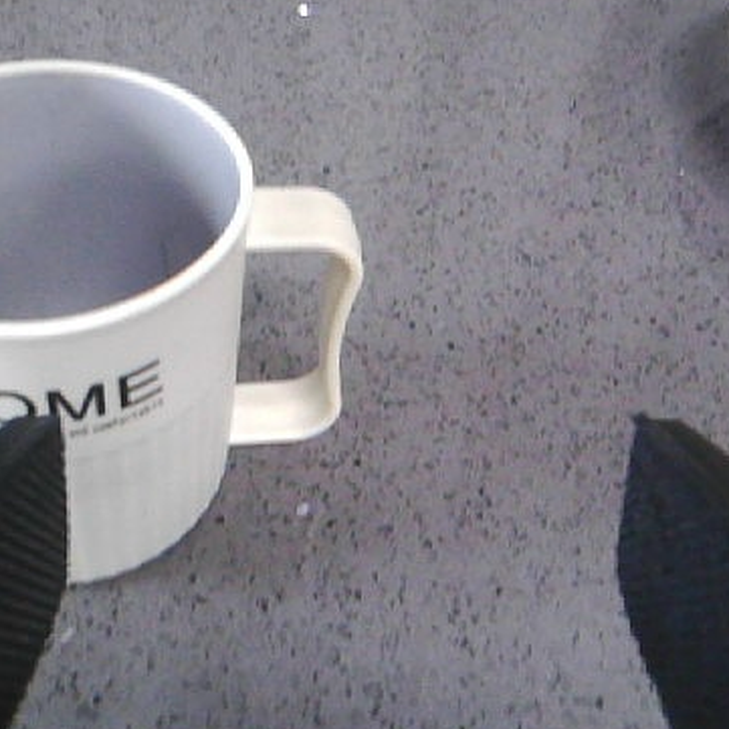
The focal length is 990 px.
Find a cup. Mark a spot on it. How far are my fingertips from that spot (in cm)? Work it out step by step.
Where the fingertips would meet: pixel (369, 522), depth ~ 11.7 cm
Cup: pixel (39, 227), depth ~ 25.5 cm
Forward = object depth - fingertip depth = 25.5 - 11.7 = 13.8 cm
Right of the fingertips ~ -8.1 cm
Down from the fingertips ~ -3.8 cm
Straight-line distance = sqrt(forward**2 + right**2 + down**2) = sqrt(13.8**2 + (-8.1)**2 + (-3.8)**2) = 16.4 cm
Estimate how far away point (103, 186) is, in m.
0.250
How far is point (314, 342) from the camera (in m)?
0.303
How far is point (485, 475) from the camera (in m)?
0.274
